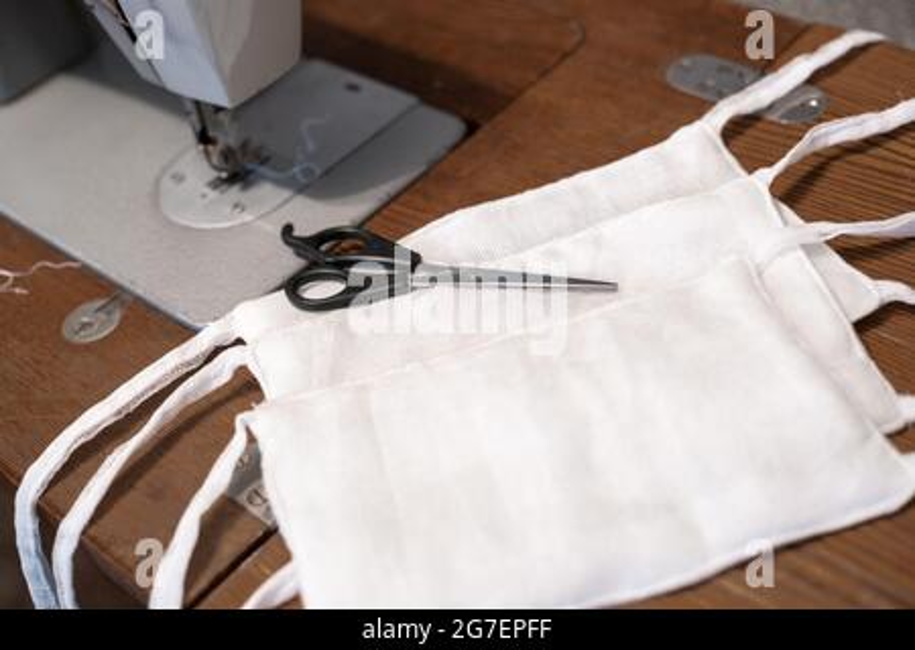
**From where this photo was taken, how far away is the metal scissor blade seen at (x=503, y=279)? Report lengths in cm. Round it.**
51 cm

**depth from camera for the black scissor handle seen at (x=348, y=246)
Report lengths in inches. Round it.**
22 in

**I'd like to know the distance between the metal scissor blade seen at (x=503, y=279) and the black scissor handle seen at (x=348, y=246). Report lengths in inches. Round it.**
3 in

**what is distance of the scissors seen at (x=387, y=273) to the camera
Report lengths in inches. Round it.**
21 in

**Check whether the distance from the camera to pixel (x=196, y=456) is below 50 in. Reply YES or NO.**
YES

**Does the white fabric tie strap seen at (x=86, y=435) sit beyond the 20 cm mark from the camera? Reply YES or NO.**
YES

